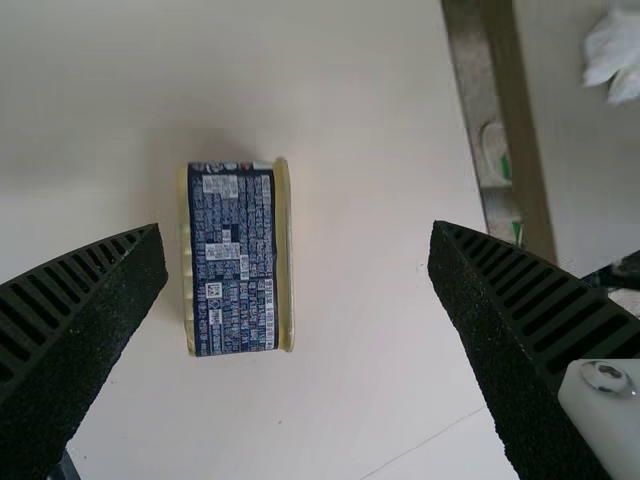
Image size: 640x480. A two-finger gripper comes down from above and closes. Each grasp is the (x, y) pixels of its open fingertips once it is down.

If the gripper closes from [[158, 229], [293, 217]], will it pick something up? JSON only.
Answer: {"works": true}

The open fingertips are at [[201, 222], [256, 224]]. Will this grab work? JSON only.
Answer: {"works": false, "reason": "too_narrow"}

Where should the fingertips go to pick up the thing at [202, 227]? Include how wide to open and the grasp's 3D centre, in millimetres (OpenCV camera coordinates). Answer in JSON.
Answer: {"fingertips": [[157, 257], [296, 250]], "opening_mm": 72, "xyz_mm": [-47, 7, 206]}

